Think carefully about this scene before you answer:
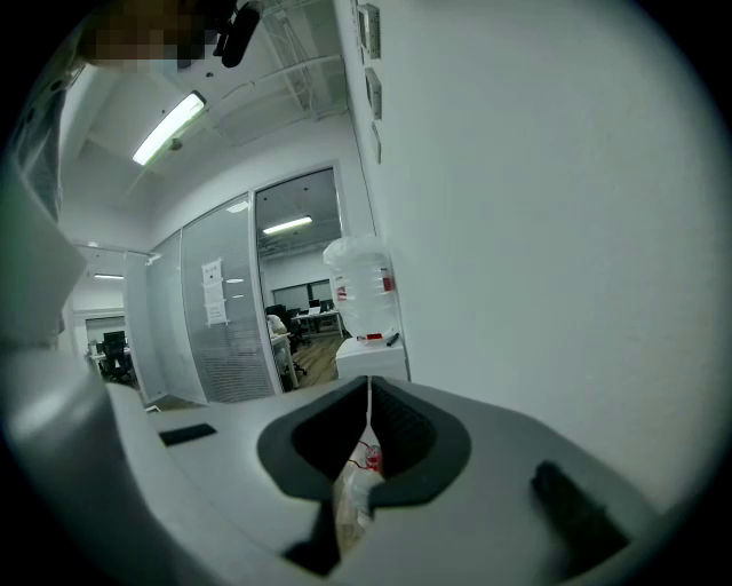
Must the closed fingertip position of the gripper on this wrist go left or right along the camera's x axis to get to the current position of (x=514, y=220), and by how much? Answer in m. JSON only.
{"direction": "right", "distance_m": 0.077}

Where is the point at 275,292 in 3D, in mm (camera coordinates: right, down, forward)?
(-2538, -37, 4186)

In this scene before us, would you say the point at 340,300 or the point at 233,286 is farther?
the point at 233,286

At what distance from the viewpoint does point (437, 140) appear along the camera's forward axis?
0.112m

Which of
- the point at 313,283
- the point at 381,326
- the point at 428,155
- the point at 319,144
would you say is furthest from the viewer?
the point at 313,283

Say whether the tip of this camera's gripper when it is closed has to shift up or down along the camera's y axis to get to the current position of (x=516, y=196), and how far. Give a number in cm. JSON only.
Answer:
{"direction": "up", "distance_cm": 9.9}

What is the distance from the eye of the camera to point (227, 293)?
148.1cm

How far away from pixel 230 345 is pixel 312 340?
123.94 inches

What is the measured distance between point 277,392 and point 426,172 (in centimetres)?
197.9

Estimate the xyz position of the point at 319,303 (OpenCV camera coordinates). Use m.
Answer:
(-1.300, 0.251, 4.201)

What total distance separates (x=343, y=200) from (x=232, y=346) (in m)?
1.827

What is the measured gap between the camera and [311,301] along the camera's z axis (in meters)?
4.172

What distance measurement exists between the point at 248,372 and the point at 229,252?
49.96 inches

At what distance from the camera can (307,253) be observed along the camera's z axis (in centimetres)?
413.5

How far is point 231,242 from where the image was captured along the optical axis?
148.1 cm

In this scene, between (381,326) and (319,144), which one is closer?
(381,326)

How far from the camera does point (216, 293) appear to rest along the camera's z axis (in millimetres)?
1485

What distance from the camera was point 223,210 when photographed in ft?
4.879

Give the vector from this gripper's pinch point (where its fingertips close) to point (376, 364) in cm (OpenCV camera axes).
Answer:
(2.7, 22.5, 54.3)

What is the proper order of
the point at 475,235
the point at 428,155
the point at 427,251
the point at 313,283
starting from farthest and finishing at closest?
the point at 313,283
the point at 427,251
the point at 428,155
the point at 475,235

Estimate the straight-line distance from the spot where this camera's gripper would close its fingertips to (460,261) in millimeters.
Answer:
119

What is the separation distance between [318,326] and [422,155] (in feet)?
15.656

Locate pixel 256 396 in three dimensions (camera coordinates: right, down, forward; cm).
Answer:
(-122.2, 109.3, 147.7)

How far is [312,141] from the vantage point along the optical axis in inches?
56.49

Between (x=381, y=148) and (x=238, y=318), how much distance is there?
1868 mm

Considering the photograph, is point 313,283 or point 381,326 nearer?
point 381,326

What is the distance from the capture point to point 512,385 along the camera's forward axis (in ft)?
0.270
